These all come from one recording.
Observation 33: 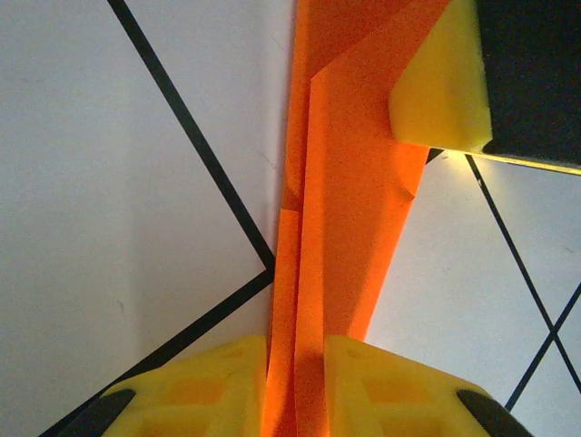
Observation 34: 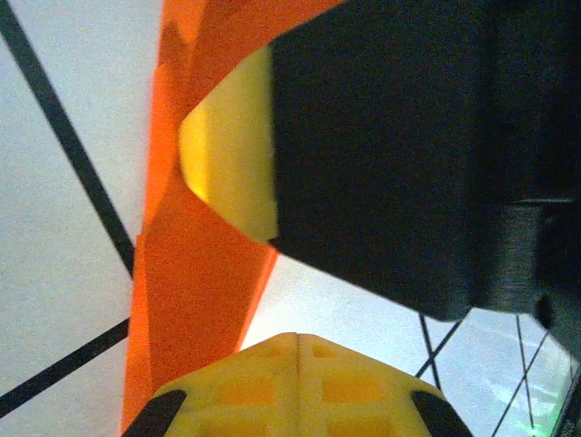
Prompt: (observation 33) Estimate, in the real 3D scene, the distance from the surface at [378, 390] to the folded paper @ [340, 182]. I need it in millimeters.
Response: 58

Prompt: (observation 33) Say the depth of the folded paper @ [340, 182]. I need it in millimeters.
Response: 108

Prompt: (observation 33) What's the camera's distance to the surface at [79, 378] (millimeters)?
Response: 76

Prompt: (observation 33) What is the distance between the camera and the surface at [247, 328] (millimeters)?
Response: 95

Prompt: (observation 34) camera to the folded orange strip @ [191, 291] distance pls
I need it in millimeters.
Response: 95

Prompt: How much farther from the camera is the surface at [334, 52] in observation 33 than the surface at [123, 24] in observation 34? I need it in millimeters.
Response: 33

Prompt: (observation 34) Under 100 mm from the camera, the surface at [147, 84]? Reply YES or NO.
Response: YES

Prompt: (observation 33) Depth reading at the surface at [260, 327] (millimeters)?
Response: 97

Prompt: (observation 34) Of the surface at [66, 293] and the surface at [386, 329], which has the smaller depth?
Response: surface at [66, 293]

